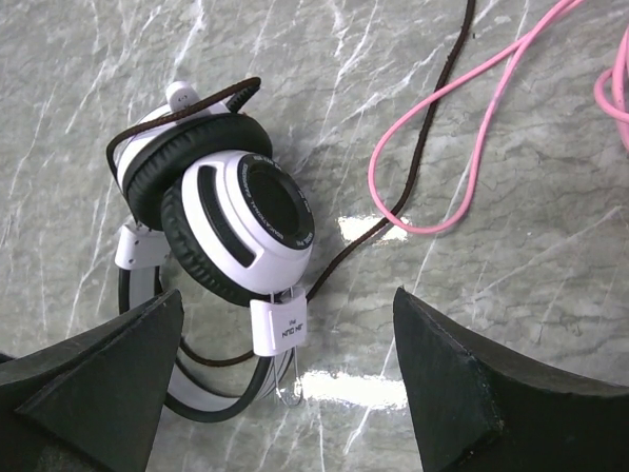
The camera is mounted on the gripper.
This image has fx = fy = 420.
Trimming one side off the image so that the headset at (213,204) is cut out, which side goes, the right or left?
left
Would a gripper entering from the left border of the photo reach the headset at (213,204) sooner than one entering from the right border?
yes
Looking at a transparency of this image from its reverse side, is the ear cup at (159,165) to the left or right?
right
